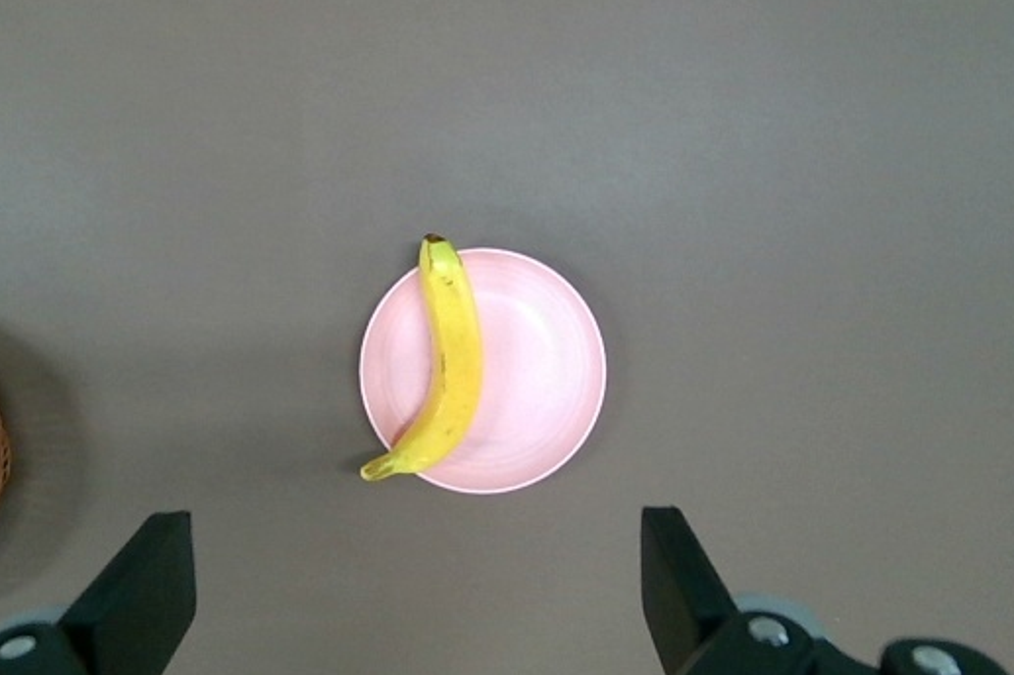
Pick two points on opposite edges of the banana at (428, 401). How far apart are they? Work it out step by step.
True size ~ 16.5 cm
Edge pixels: (409, 474), (465, 268)
Apparent size = sqrt((465 - 409)**2 + (474 - 268)**2) = 213 px
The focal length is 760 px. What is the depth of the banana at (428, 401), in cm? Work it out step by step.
Depth = focal length * true size / apparent size = 760 * 16.5 / 213 = 58.9 cm
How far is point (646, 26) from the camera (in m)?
0.623
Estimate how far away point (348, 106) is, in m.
0.628
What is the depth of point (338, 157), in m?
0.628
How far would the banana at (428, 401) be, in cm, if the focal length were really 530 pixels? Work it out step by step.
Depth = focal length * true size / apparent size = 530 * 16.5 / 213 = 41.1 cm
